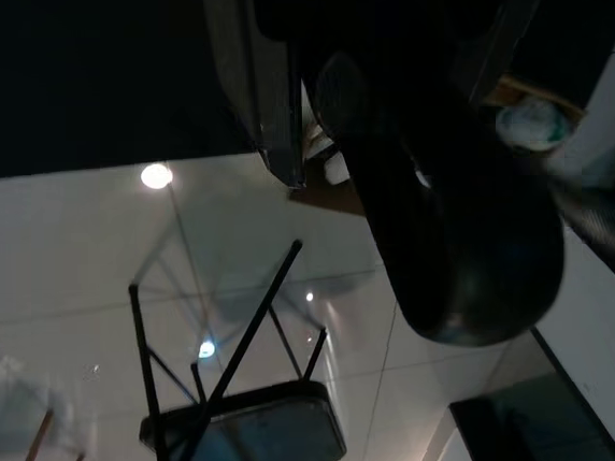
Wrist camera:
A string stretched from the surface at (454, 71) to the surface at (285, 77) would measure 1.1 in.
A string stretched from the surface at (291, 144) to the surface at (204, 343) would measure 45.7 in.
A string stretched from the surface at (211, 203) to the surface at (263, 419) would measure 16.8 in.
